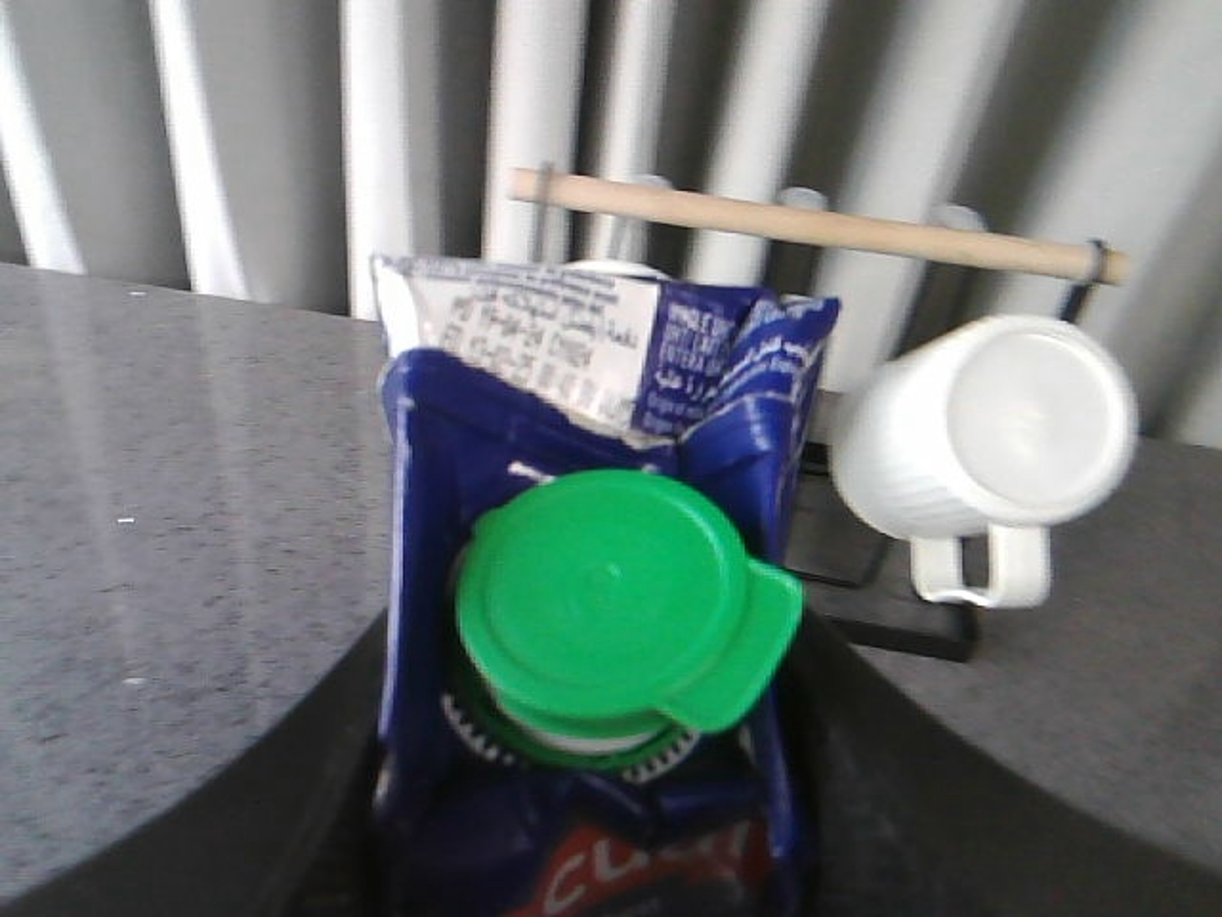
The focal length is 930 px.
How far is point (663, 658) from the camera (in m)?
0.083
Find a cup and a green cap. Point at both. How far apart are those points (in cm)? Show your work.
Cup: at (999, 430), depth: about 31.9 cm
Green cap: at (621, 619), depth: about 8.5 cm
Gap in the image plane: about 13.1 cm
Depth gap = 31.9 - 8.5 = 23.4 cm
Straight-line distance = sqrt(gap in the image plane^2 + depth gap^2) = sqrt(13.1^2 + 23.4^2) = 26.8 cm
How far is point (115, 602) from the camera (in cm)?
41.3
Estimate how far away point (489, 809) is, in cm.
8.6
